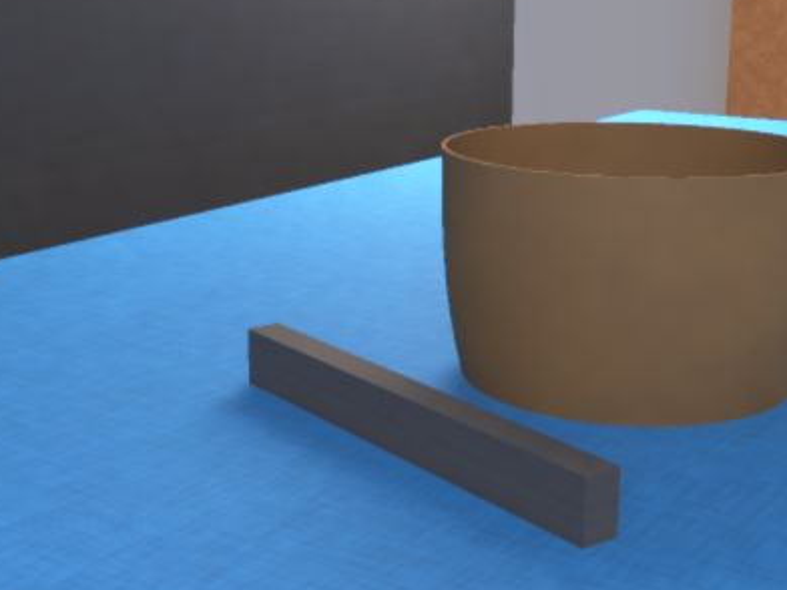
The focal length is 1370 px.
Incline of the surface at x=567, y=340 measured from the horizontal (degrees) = 83
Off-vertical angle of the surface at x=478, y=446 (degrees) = 0
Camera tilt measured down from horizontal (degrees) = 15
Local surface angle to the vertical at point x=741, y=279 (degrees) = 3
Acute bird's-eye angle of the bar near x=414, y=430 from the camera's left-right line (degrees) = 54
